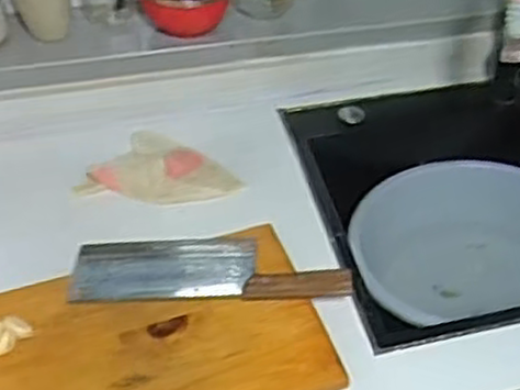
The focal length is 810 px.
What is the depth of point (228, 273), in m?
0.914
